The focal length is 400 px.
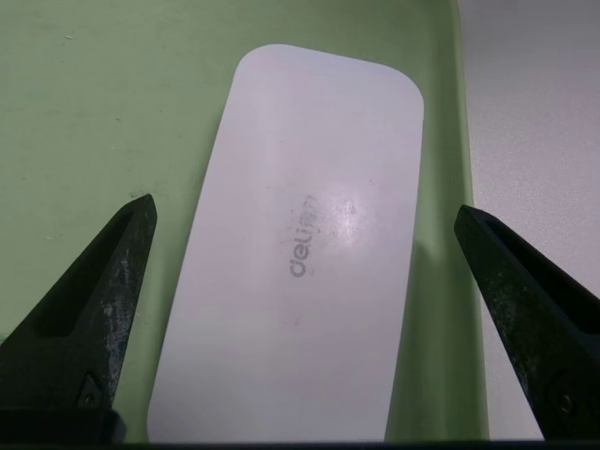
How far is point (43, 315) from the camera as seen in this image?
2.93 inches

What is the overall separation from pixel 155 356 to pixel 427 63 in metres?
0.150

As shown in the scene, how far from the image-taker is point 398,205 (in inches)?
4.52

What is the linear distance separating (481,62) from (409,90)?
0.201 feet

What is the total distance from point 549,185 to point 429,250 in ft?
0.187

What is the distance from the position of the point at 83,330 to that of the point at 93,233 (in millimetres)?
70

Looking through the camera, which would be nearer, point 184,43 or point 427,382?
point 427,382

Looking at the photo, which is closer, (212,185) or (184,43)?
(212,185)

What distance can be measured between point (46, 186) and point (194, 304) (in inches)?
3.05

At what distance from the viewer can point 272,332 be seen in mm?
101

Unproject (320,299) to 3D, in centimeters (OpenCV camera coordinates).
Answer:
(0.5, 1.9, 10.4)

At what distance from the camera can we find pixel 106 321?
81mm

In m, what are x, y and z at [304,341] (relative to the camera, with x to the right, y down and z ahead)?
(0.001, 0.029, 0.102)

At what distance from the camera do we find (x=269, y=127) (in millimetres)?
117

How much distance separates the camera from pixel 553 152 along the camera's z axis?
162 millimetres

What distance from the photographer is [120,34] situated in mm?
153

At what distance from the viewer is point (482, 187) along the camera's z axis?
0.155 m

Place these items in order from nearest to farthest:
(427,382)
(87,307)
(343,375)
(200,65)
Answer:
(87,307) → (343,375) → (427,382) → (200,65)

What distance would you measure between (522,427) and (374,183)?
0.095 meters

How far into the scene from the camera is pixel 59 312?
0.076 meters

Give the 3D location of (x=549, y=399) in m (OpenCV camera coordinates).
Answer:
(0.051, 0.036, 0.084)

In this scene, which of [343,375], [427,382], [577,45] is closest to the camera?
[343,375]

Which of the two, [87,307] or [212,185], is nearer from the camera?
[87,307]
